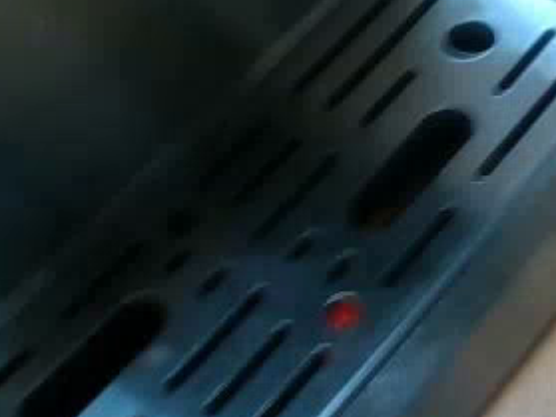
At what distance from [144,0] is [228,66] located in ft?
0.147

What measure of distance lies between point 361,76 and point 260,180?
0.053 meters

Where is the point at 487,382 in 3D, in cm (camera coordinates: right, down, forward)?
(6.1, 5.1, 35.0)

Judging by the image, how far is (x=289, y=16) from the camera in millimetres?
428

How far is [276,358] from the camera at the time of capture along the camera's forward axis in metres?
0.344

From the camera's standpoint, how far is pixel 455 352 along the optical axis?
33.7 centimetres

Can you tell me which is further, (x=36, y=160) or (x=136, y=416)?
(x=36, y=160)

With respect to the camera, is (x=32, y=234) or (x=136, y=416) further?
(x=32, y=234)

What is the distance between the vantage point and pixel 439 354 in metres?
0.336

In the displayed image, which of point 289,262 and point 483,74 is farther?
point 483,74

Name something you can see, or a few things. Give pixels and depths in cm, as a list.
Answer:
- espresso machine (38, 18): 35.7 cm

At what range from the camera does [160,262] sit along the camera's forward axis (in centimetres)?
38.0

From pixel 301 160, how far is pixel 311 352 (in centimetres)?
7.6

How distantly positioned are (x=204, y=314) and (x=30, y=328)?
0.056 m

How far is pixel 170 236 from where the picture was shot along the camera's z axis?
386 mm

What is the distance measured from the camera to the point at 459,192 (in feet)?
1.195

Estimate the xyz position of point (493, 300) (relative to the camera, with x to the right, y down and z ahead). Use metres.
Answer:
(0.062, 0.026, 0.344)

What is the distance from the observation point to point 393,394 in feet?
1.082
